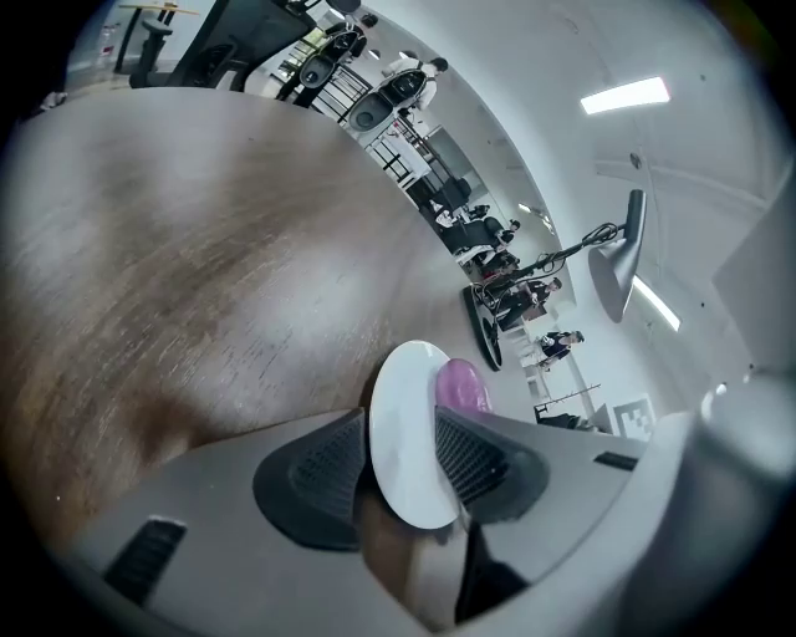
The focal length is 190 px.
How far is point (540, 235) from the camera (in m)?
3.608
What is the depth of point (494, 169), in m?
3.129
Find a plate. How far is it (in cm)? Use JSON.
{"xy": [406, 434], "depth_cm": 10.7}
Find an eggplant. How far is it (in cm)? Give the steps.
Location: (463, 385)
Edges: (435, 385), (484, 385)
Size in the image = 484 - 435 = 49 px
Physical size ≈ 3.8 cm
Distance = focal length × physical size / size in the image = 190 × 3.8 / 49 = 14.7 cm
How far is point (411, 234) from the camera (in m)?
0.332
